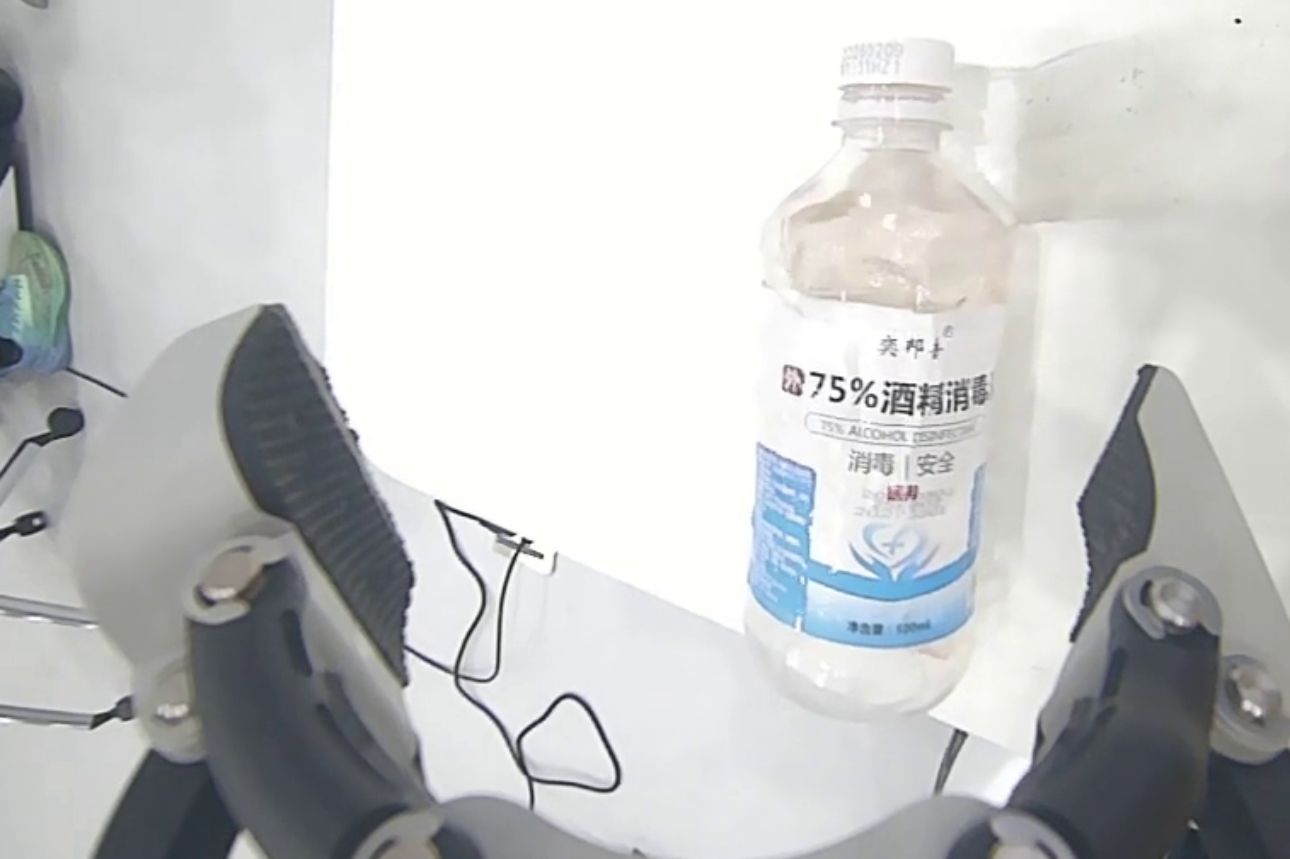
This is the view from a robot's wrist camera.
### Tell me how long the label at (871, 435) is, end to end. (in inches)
3.5

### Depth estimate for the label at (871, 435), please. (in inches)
8.0

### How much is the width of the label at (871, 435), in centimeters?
5.9

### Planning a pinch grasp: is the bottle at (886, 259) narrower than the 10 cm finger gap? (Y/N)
Y

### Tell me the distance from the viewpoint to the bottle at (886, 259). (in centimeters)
19.6

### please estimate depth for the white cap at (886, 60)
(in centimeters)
19.6

